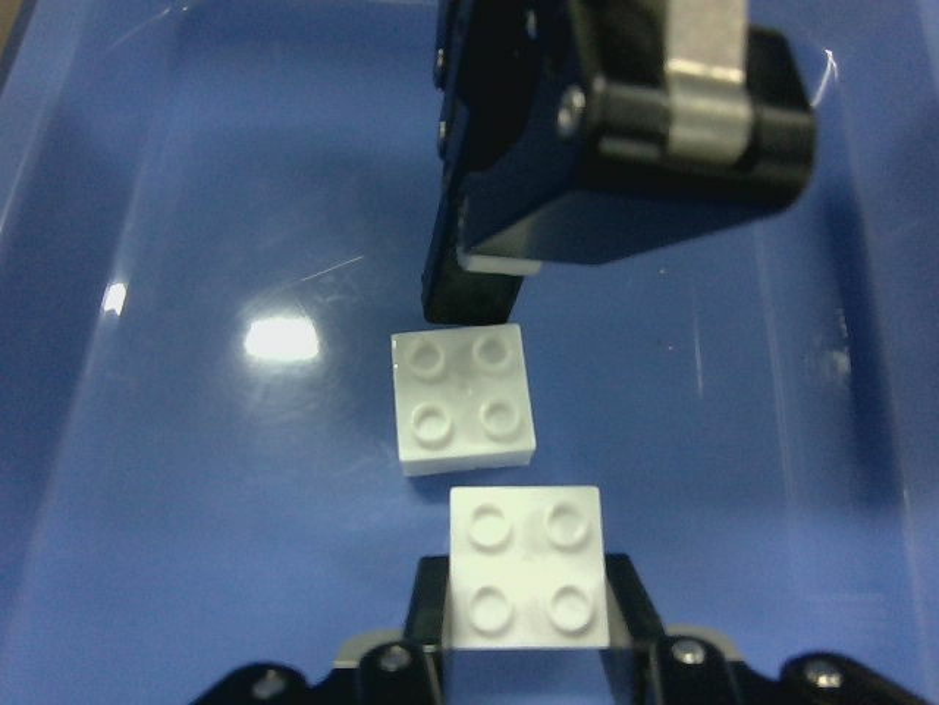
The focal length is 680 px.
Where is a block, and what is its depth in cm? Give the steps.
Pixel: (461, 381)
Opposite edges: (395, 405), (528, 393)
Apparent span = sqrt((528 - 395)^2 + (405 - 393)^2) = 134 px
True span ≈ 3.2 cm
Distance from the camera = focal length * true span / apparent span = 680 * 3.2 / 134 = 16.2 cm
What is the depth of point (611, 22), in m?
0.07
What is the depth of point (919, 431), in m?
0.18
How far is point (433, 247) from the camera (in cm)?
15.9
